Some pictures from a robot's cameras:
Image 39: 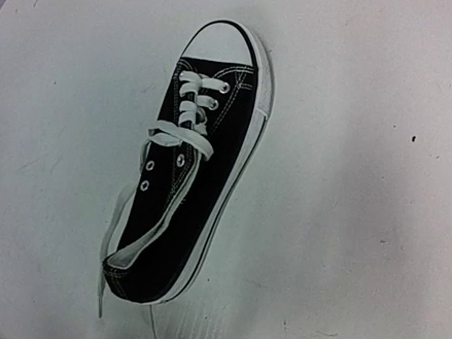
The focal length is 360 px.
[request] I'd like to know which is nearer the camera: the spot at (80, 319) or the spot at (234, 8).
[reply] The spot at (80, 319).
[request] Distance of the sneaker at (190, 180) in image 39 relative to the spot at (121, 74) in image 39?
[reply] Around 7.8 inches.
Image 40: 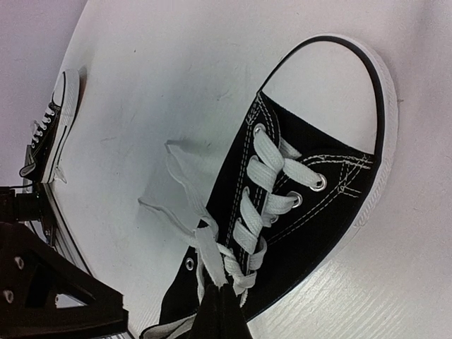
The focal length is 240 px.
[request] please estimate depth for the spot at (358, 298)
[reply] Around 4.8 inches.
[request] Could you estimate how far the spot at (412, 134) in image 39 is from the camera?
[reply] Around 10.0 inches.
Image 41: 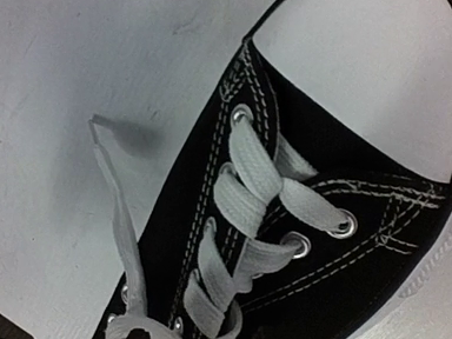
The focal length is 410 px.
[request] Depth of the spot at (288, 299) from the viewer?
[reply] Around 4.8 inches.
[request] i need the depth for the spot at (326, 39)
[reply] Around 3.8 inches.
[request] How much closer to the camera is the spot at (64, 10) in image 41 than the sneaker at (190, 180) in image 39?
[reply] 1.6 inches.
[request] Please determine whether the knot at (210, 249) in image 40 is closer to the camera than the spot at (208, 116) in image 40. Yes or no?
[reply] Yes.
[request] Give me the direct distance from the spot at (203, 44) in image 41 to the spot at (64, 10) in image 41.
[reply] Around 4.0 inches.
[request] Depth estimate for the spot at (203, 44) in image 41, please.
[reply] Around 6.4 inches.
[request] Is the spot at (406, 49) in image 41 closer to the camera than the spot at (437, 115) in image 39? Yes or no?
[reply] Yes.
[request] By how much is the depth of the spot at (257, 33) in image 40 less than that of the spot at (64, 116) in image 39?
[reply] 8.6 inches.
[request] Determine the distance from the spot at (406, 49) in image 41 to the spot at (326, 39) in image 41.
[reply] Around 0.8 inches.
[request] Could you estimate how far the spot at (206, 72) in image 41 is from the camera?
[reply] Around 6.4 inches.
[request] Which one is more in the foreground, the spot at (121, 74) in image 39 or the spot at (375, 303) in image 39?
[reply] The spot at (375, 303) in image 39.
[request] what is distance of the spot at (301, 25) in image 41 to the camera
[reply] Around 4.0 inches.
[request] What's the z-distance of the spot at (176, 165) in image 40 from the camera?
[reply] Around 8.4 inches.
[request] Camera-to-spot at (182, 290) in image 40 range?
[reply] Around 6.4 inches.
